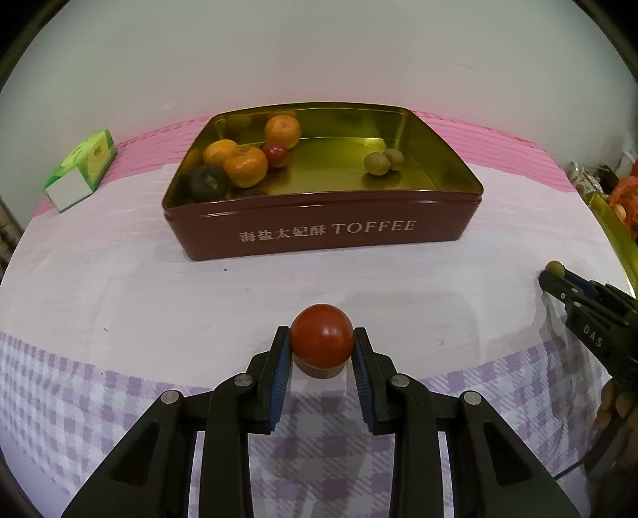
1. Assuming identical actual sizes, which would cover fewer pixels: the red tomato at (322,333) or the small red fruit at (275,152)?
The small red fruit
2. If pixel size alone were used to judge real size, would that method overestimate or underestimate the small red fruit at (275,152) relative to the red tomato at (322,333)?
Underestimate
